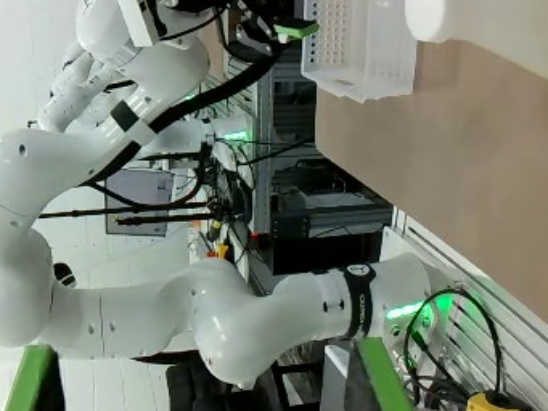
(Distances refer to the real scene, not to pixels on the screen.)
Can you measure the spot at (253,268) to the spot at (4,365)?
Just about 192.8 centimeters.

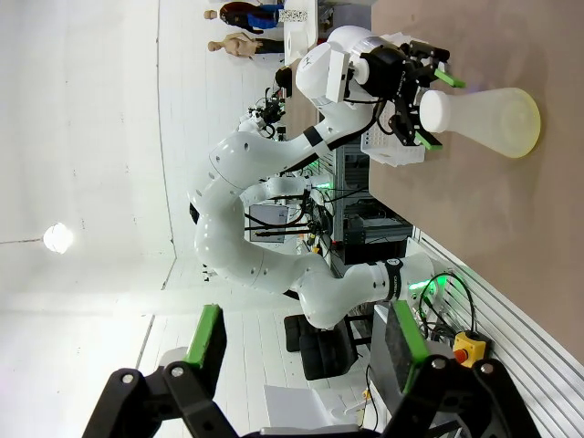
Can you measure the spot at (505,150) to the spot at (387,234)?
Just about 186.4 centimeters.

